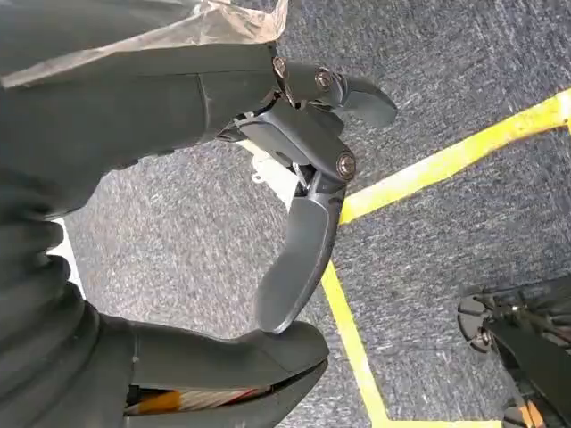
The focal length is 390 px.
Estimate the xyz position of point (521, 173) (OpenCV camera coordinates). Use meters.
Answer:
(0.328, -0.057, 0.510)

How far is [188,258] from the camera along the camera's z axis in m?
0.999

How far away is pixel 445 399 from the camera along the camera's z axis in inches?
23.69

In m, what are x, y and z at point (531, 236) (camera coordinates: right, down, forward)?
(0.340, 0.032, 0.506)

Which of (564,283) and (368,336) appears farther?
(368,336)

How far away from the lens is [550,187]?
0.487 metres

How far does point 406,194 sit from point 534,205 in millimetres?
189

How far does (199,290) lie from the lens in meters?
0.975

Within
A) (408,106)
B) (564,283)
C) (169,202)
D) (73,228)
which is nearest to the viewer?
(564,283)

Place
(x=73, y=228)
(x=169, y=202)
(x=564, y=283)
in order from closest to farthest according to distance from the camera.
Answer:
(x=564, y=283)
(x=169, y=202)
(x=73, y=228)

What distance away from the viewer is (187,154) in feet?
3.278

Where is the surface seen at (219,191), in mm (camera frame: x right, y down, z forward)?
(-150, -53, 921)

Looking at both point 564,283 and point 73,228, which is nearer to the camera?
point 564,283

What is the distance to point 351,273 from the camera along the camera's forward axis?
27.48 inches

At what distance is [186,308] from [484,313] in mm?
726

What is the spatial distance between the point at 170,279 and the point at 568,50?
966mm

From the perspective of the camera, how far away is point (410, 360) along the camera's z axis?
634 millimetres

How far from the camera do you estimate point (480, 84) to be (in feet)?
1.766

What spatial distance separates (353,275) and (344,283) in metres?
0.026

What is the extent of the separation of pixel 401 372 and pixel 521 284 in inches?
10.08

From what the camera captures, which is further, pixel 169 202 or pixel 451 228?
pixel 169 202

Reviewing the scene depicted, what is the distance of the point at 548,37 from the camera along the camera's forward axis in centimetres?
47.9

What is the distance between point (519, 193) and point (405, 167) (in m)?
0.176
